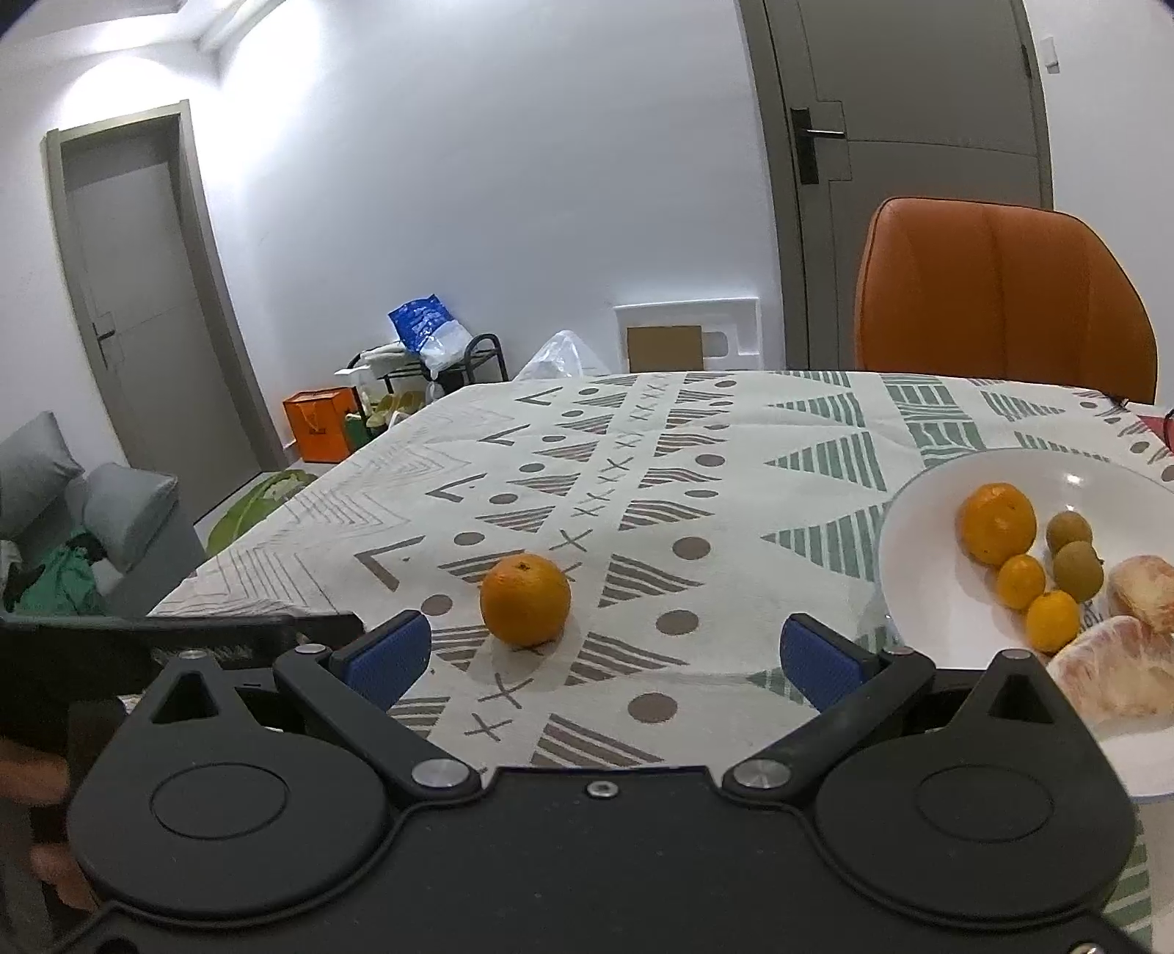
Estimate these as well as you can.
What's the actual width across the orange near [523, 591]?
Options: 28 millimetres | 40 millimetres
40 millimetres
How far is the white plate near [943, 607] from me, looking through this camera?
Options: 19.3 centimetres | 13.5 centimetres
19.3 centimetres
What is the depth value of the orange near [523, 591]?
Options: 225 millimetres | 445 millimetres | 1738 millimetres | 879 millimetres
225 millimetres
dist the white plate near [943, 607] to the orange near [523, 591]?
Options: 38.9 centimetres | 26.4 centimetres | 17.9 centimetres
17.9 centimetres
